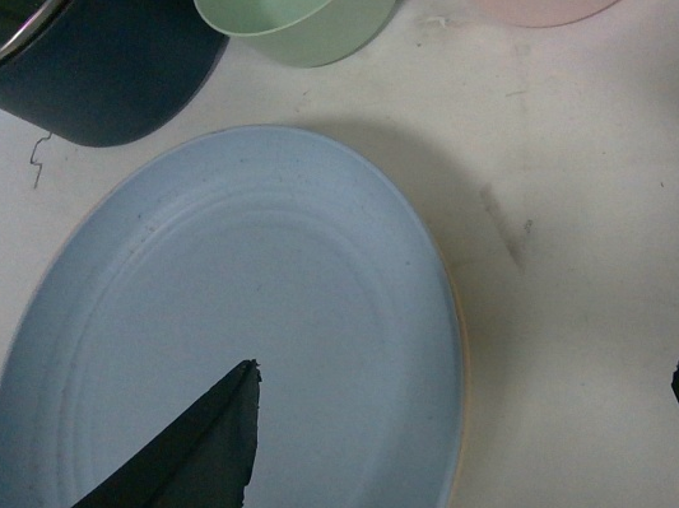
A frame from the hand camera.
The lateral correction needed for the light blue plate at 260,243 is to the left.
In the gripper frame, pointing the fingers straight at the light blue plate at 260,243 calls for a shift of 3.1in to the left and 2.1in down.
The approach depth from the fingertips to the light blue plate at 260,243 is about 5.5in.
